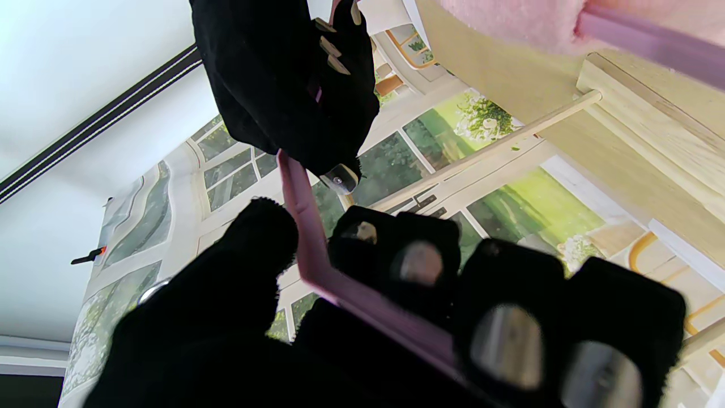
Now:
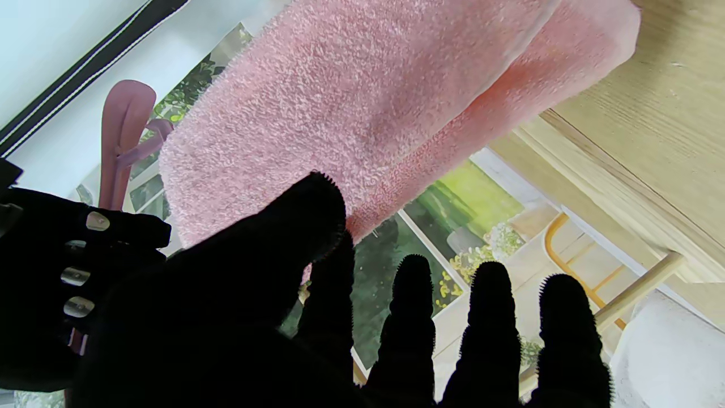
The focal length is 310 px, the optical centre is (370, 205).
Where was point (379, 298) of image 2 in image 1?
hidden
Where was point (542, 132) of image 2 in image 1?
[651, 126]
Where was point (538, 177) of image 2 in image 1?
[630, 185]
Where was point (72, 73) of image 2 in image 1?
[173, 59]
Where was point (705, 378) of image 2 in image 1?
out of view
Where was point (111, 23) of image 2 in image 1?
hidden
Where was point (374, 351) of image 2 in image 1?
hidden
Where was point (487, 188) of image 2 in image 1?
[563, 200]
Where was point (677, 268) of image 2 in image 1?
out of view
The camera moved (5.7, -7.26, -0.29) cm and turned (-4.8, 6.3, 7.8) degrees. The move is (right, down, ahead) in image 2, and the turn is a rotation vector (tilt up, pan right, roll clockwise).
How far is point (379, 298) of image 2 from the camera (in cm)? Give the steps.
Same point in image 1: hidden, so can't triangulate
Estimated depth ≈ 57.7 cm
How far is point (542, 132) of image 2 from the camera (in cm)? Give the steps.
Same point in image 1: (651, 126)
Lens distortion: small
Corrected for the turn = (651, 126) rotated by (4.8, -6.3, -7.8) degrees = (587, 72)
Parallax in y = 72 − 132 = -60 px
Pixels from centre = 72 − 205 = -133 px
Depth = (focal length × move down − pixels from centre × move ahead) ÷ parallax = (310 × (-7.26) − (-133) × (-0.29)) ÷ (-60) = (-2250.6 − 38.57) ÷ (-60) = -2289.17 ÷ (-60) = 38.2 cm
